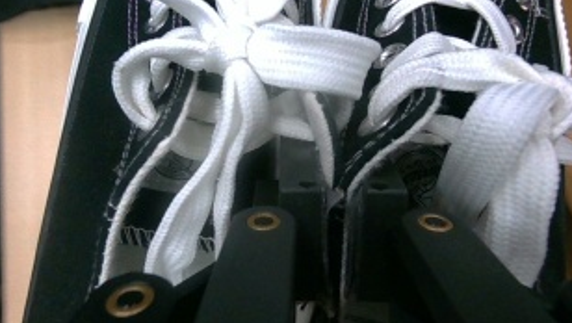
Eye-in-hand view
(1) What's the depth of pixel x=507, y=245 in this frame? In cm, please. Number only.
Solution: 8.3
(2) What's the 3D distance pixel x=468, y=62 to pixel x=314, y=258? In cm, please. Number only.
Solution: 5.3
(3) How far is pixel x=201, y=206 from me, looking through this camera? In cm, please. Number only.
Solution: 9.2
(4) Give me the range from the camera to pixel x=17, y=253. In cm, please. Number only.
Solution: 31.1
